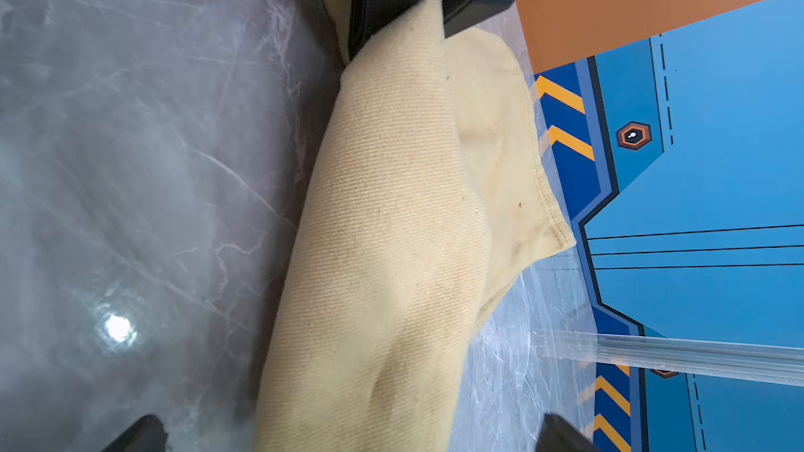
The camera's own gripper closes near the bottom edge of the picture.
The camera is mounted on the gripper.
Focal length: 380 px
[INFO] the cloth at (431, 213) distance to camera (centimeters): 14.9
[INFO] the cloth at (431, 213) L/R of the gripper: right
